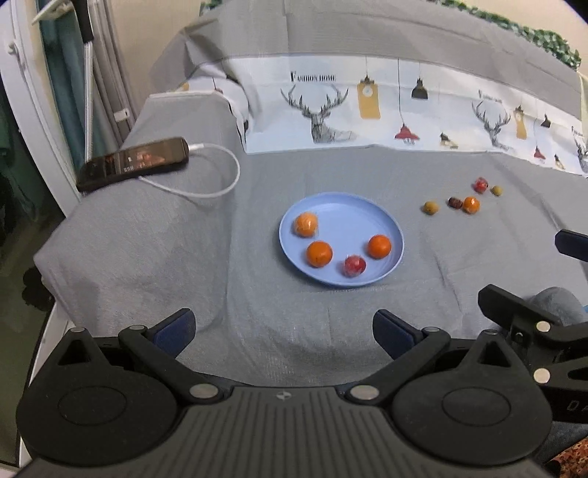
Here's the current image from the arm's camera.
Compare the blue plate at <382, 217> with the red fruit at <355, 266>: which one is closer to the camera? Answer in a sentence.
Weighing the blue plate at <382, 217> against the red fruit at <355, 266> for camera distance, the nearer is the red fruit.
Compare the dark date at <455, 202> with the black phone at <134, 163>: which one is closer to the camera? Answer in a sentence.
Weighing the dark date at <455, 202> against the black phone at <134, 163> for camera distance, the nearer is the black phone.
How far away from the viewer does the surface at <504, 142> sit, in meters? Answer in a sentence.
The surface at <504, 142> lies at roughly 0.674m from the camera.
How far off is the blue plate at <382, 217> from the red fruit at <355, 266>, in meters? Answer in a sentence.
The red fruit at <355, 266> and the blue plate at <382, 217> are 0.128m apart.
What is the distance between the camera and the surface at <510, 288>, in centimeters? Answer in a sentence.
The surface at <510, 288> lies at roughly 35.2cm from the camera.
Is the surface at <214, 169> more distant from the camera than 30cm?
yes
